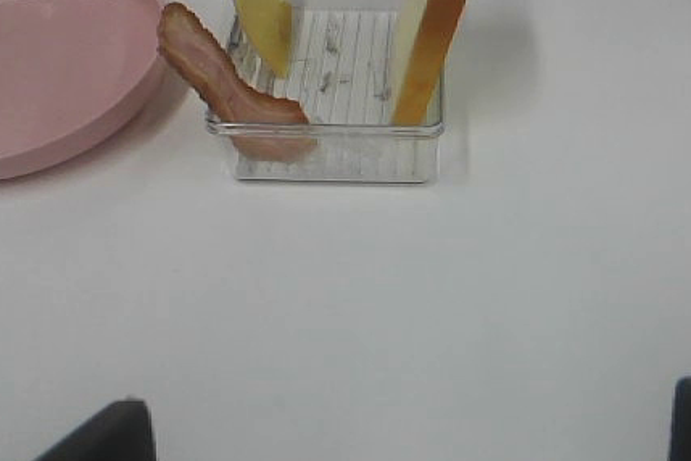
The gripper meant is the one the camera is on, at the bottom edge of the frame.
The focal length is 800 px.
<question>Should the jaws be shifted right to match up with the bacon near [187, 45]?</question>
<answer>No.</answer>
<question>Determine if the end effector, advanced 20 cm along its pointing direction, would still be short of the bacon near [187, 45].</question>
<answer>Yes.</answer>
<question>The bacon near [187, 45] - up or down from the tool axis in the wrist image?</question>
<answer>Up.</answer>
